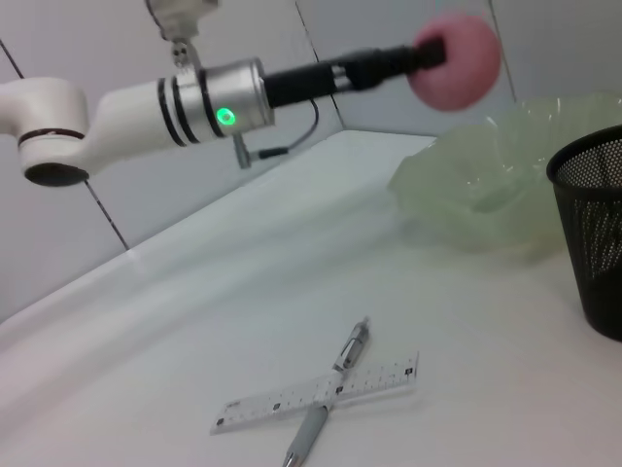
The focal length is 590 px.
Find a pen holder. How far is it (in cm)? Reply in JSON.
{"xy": [593, 234], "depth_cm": 32.5}
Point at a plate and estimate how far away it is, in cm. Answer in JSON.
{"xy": [486, 190], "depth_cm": 57.8}
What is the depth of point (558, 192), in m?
0.332
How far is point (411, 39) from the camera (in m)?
0.721
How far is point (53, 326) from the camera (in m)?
0.720
